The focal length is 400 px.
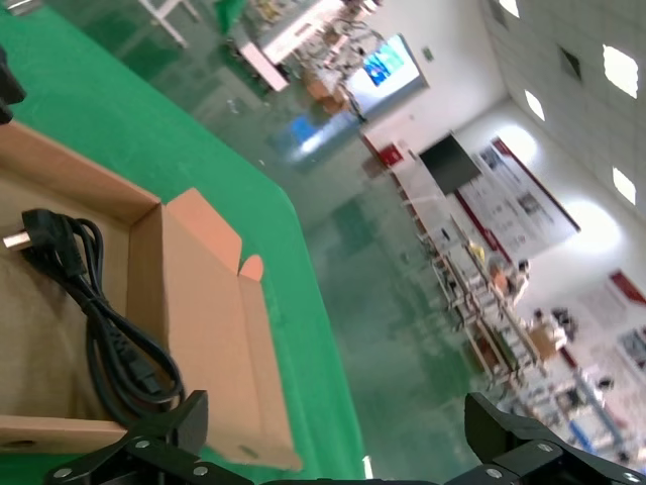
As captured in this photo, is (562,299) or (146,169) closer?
(146,169)

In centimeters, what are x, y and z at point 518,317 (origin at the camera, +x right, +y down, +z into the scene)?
(210.1, 79.9, 427.5)

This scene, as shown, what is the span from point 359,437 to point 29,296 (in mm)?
474

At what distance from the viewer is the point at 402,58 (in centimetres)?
560.5

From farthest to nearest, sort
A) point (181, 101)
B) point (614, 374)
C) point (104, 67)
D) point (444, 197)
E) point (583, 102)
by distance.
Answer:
1. point (444, 197)
2. point (583, 102)
3. point (614, 374)
4. point (181, 101)
5. point (104, 67)

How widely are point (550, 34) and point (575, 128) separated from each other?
1.10 m

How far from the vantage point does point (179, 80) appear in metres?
3.30

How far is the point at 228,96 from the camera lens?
12.449ft

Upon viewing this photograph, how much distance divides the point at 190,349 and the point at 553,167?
5.51 meters

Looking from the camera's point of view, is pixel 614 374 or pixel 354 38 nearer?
pixel 614 374

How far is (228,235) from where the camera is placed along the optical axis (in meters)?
0.55

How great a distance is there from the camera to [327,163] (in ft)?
15.28

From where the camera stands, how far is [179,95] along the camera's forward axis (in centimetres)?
313.1

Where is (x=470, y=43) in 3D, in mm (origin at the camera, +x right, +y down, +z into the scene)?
(2011, -2762, 5408)

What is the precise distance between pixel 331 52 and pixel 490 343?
4350mm

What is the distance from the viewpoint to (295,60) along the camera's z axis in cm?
558.9

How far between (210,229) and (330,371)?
297 millimetres

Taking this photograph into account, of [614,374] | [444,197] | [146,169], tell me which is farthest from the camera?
[444,197]

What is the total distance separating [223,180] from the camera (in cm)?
70.5

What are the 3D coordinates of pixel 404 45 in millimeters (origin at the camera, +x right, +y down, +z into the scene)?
(1114, -2788, 5530)

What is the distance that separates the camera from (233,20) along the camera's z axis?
3.32 metres

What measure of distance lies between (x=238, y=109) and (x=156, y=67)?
0.81m

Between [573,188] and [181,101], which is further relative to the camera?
[573,188]
